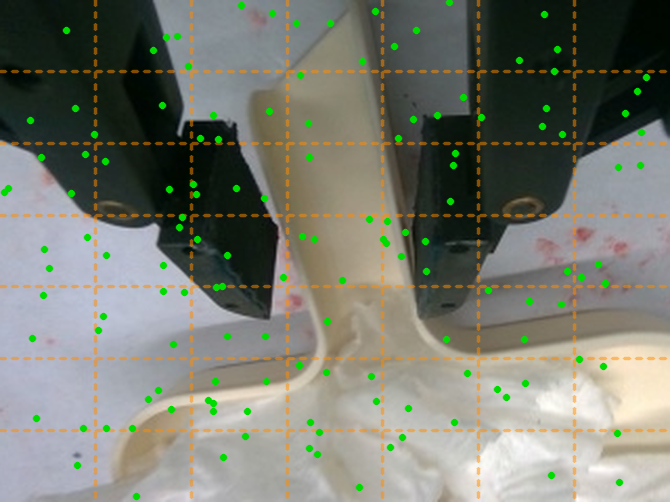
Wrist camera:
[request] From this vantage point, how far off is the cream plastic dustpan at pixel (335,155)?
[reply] Approx. 9.9 centimeters.
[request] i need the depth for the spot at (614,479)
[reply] Approx. 10.6 centimeters.
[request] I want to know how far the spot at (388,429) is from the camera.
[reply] Approx. 10.0 centimeters.
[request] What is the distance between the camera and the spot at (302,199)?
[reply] Approx. 10.2 centimeters.
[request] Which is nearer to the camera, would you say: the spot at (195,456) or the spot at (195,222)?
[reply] The spot at (195,222).
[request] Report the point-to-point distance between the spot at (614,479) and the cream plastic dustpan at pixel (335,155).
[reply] Approx. 10.3 centimeters.
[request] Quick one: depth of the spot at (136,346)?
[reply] Approx. 14.5 centimeters.
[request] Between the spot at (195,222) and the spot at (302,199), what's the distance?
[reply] Approx. 3.5 centimeters.
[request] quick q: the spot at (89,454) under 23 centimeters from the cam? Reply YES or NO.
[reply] YES.
